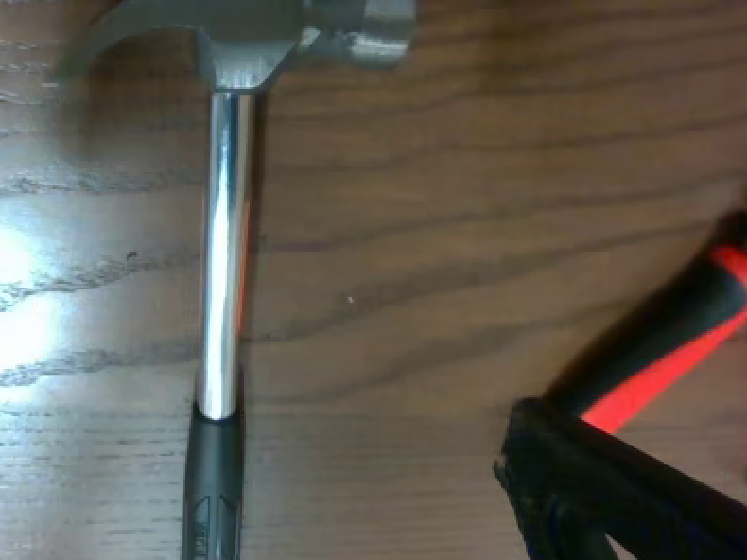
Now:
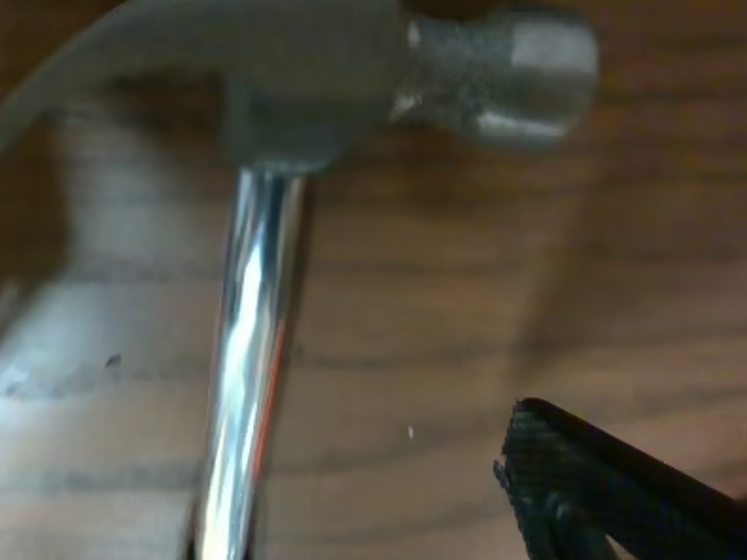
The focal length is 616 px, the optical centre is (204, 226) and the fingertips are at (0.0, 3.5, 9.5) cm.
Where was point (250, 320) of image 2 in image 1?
[226, 213]
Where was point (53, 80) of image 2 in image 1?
[90, 46]
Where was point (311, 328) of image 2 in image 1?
[271, 220]
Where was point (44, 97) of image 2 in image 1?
[84, 59]
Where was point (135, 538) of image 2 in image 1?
[152, 407]
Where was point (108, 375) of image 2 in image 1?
[128, 267]
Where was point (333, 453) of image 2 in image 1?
[297, 322]
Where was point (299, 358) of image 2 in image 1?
[265, 244]
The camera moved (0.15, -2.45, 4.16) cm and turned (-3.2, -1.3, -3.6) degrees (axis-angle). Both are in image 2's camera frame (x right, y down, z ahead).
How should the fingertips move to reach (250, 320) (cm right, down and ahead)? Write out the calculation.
Same point in image 1: (226, 213)
Lens distortion: small
Corrected for the turn = (226, 213) rotated by (3.2, 1.3, 3.6) degrees = (242, 180)
Disparity in y = 180 − 320 = -140 px
Pixels from centre = 180 − 226 = -46 px
Depth = (focal length × move down − pixels from centre × move ahead) / disparity = (616 × (-2.45) − (-46) × 4.16) / (-140) = (-1509.2 − (-191.36)) / (-140) = -1317.84 / (-140) = 9.4 cm
Right of the camera = (x − centre x) × depth / focal length = (250 − 204) × 9.4 / 616 = 0.7 cm
Down from the camera = (y − centre y) × depth / focal length = (320 − 226) × 9.4 / 616 = 1.4 cm
From the fingertips = (right, down, depth) − fingertips = (0.7, 1.4, 9.4) − (0.0, 3.5, 9.5) = (0.7, -2.1, -0.1) cm
Is that point where the fingertips would close? no
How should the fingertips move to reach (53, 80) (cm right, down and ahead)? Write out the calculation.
Same point in image 1: (90, 46)
Lens distortion: small
Corrected for the turn = (90, 46) rotated by (3.2, 1.3, 3.6) degrees = (115, 2)
Disparity in y = 2 − 80 = -78 px
Pixels from centre = 2 − 226 = -224 px
Depth = (focal length × move down − pixels from centre × move ahead) / disparity = (616 × (-2.45) − (-224) × 4.16) / (-78) = (-1509.2 − (-931.84)) / (-78) = -577.36 / (-78) = 7.4 cm
Right of the camera = (x − centre x) × depth / focal length = (53 − 204) × 7.4 / 616 = -1.8 cm
Down from the camera = (y − centre y) × depth / focal length = (80 − 226) × 7.4 / 616 = -1.8 cm
From the fingertips = (right, down, depth) − fingertips = (-1.8, -1.8, 7.4) − (0.0, 3.5, 9.5) = (-1.8, -5.3, -2.1) cm
Is that point where the fingertips would close? no
